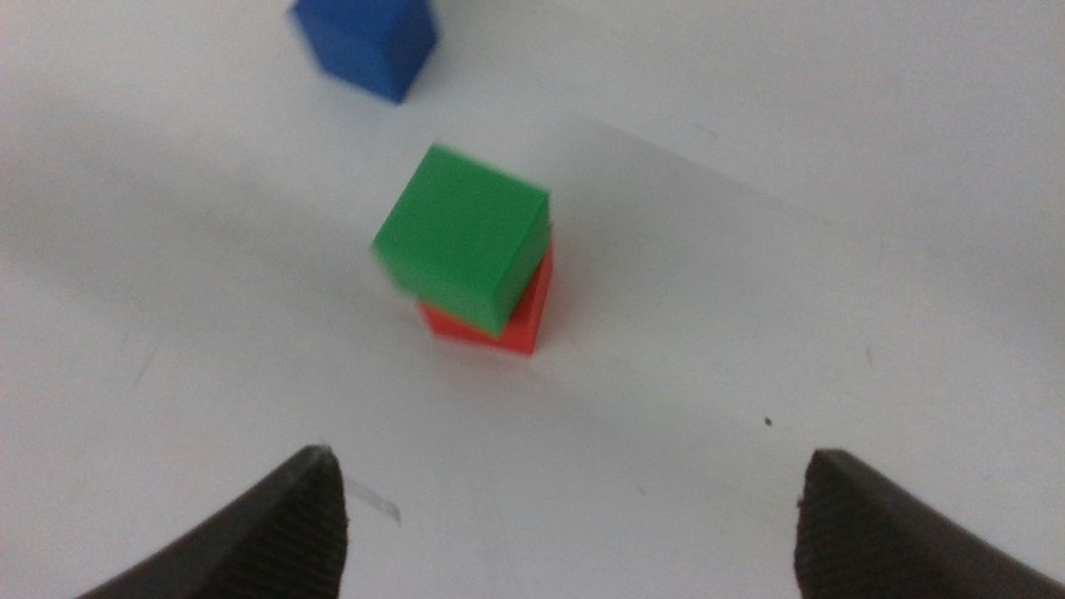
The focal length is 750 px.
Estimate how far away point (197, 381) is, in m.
0.37
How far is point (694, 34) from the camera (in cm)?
42.9
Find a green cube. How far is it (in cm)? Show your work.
Position in the image: (461, 233)
Opposite edges: (396, 201), (534, 271)
Size in pixels = sqrt((534 - 396)**2 + (271 - 201)**2) = 155 px
True size ~ 6.6 cm
Distance = focal length * true size / size in pixels = 750 * 6.6 / 155 = 31.9 cm
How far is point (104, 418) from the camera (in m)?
0.37
